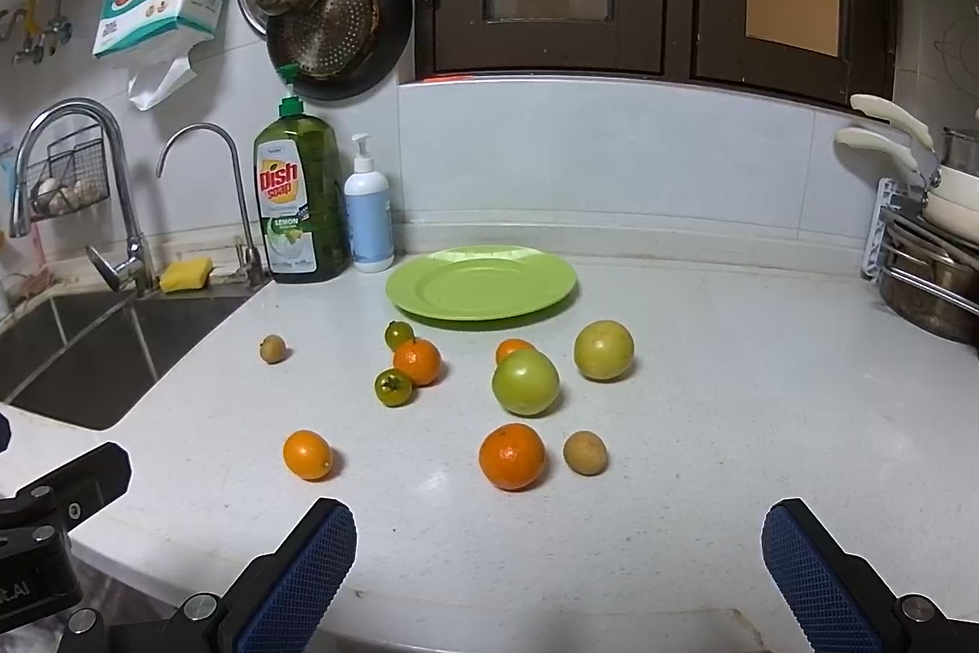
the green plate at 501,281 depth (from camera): 23.4 in
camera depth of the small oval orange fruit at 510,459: 11.7 in
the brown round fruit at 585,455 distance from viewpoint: 12.4 in
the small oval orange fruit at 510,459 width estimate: 1.6 in
